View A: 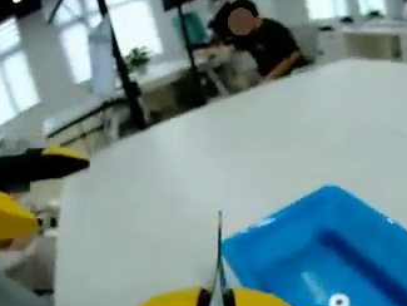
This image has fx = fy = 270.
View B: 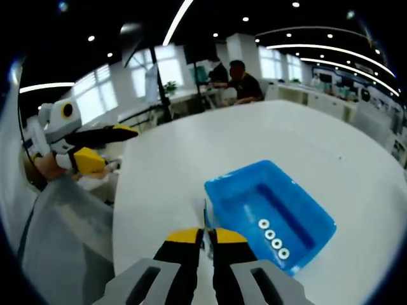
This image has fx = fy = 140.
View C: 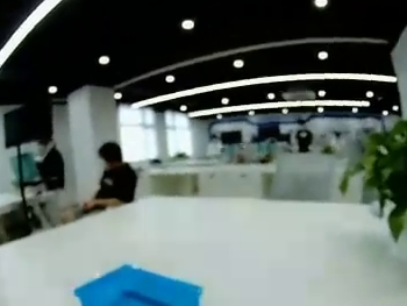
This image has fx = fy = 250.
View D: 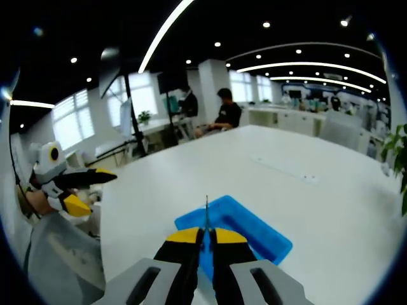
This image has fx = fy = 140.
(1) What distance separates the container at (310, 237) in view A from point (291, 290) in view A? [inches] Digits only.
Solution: 2.4
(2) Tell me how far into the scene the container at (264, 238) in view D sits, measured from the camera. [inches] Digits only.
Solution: 7.5
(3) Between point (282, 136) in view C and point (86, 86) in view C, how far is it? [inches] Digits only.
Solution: 157.0
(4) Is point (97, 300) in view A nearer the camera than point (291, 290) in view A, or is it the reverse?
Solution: point (291, 290) in view A
